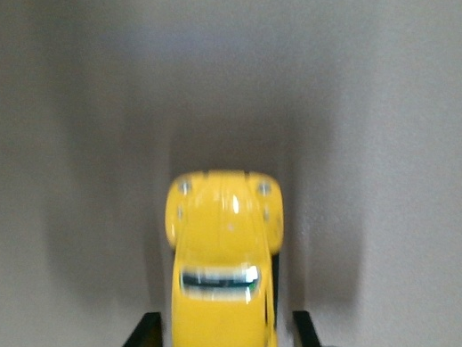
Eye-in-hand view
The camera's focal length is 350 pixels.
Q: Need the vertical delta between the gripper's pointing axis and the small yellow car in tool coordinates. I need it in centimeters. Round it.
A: Offset is 6cm up.
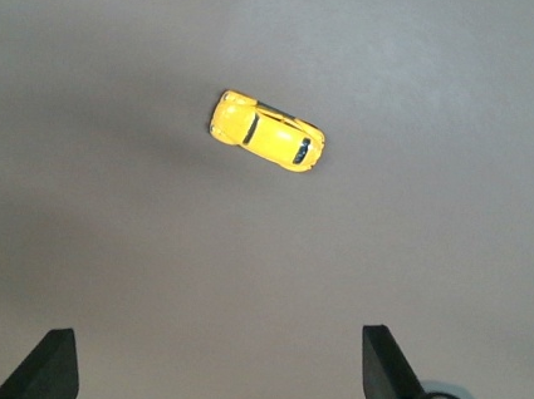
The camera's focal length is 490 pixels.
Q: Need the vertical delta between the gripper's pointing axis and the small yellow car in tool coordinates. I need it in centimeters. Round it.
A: Offset is 6cm up.
